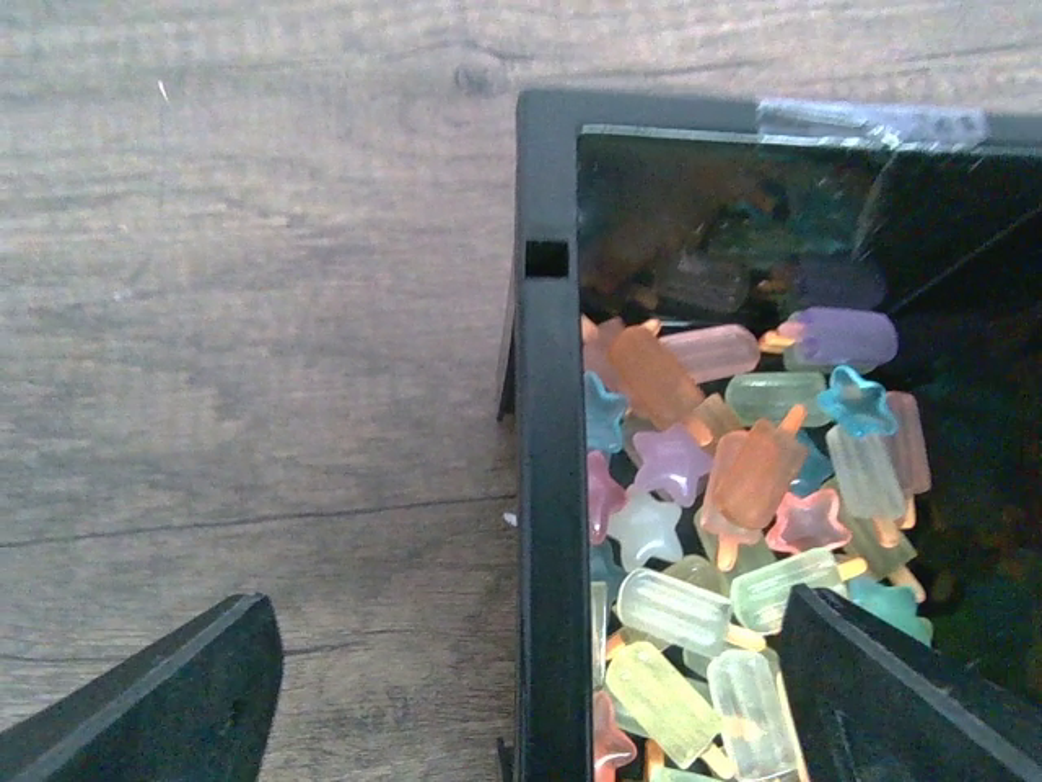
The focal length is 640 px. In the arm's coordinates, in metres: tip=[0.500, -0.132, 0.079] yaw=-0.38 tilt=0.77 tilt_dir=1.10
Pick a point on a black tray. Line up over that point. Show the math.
Black tray: at (551, 538)
Where the gripper would land: (531, 629)
Offset right in the picture ≈ 0.003 m
Offset up in the picture ≈ 0.012 m
Picture right, in the arm's axes = (cos(yaw), sin(yaw)) = (cos(-0.38), sin(-0.38)) = (0.929, -0.371)
Picture up, in the arm's axes = (-sin(yaw), cos(yaw)) = (0.371, 0.929)
Move = offset right × picture right + offset up × picture up = 0.003 × (0.929, -0.371) + 0.012 × (0.371, 0.929) = (0.007, 0.010) m
Goal = tip + move = (0.500, -0.132) + (0.007, 0.010) = (0.507, -0.122) m
Distance to move = √(0.007² + 0.010²) = 0.012 m
Lined up already (within 0.02 m)? 0.012 < 0.02, so yes
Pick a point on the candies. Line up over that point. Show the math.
Candies: at (733, 489)
Where the gripper would land: (531, 629)
Offset right in the picture ≈ 0.056 m
Offset up in the picture ≈ 0.031 m
Picture right, in the arm's axes = (cos(yaw), sin(yaw)) = (cos(-0.38), sin(-0.38)) = (0.929, -0.371)
Picture up, in the arm's axes = (-sin(yaw), cos(yaw)) = (0.371, 0.929)
Move = offset right × picture right + offset up × picture up = 0.056 × (0.929, -0.371) + 0.031 × (0.371, 0.929) = (0.064, 0.008) m
Goal = tip + move = (0.500, -0.132) + (0.064, 0.008) = (0.564, -0.124) m
Distance to move = √(0.064² + 0.008²) = 0.064 m
Lined up already (within 0.02 m)? 0.064 ≥ 0.02, so no
